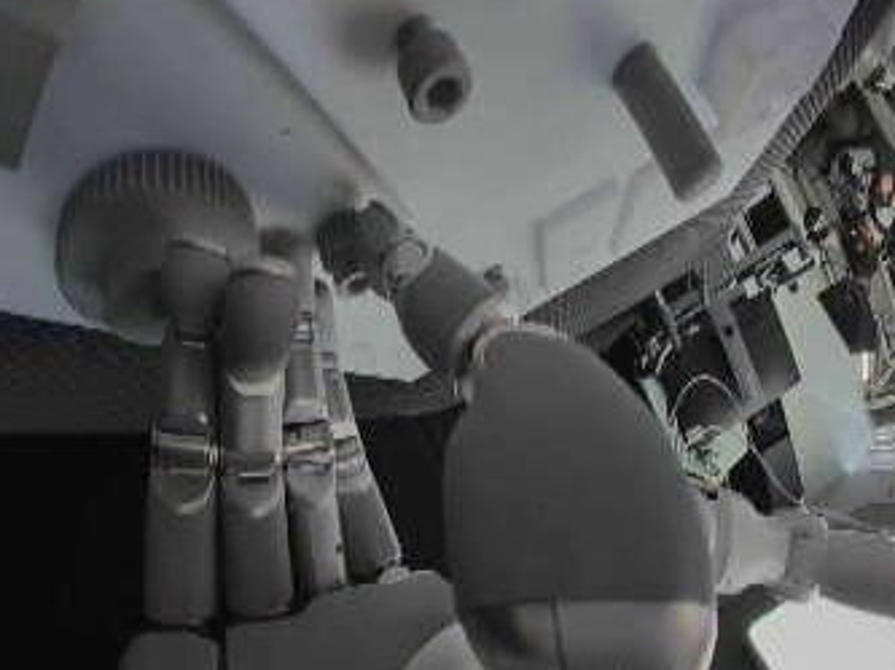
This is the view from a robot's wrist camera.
Where is the peg located with respect to the camera? Answer as x, y, z in inches, with axes x right, y down, z forward. -> (0.2, -1.6, 2.1)
Estimate the offset from the camera to the short bar in inches, expressed along x right, y down, z forward. -> (2.8, -2.2, 3.1)
